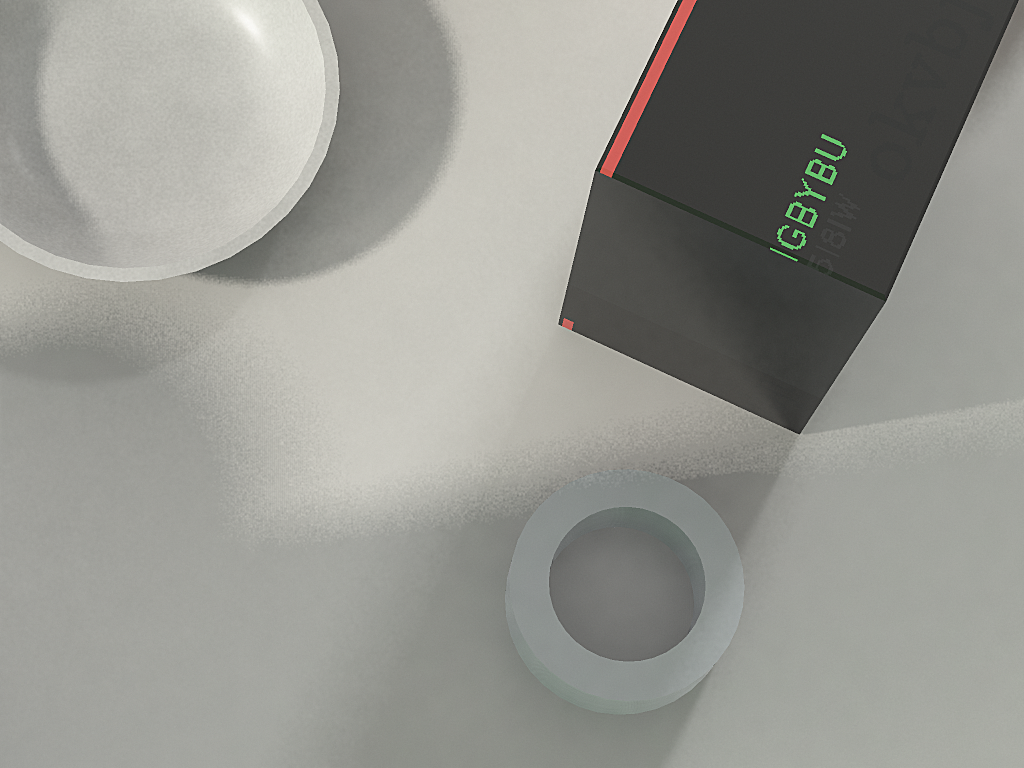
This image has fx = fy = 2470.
Check whether the box at pixel (773, 187) lies at a greater depth than the spot at pixel (934, 394).
no
How much distance separates the camera from the spot at pixel (241, 586)?
Approximately 52 centimeters.
Give me the range from the camera to the spot at pixel (769, 118).
Looks like 45 centimeters.
I want to know how far the spot at pixel (657, 298) is from the camera.
49 centimeters or so.
Guess how far the spot at pixel (177, 730) is from the lens.
Roughly 51 centimeters from the viewpoint.
What distance is the spot at pixel (510, 573) from the camera at?
Roughly 50 centimeters.
camera to the spot at pixel (719, 160) distance pls
About 45 centimeters.
Distance between the spot at pixel (934, 394) and the box at pixel (773, 187) please
~11 centimeters
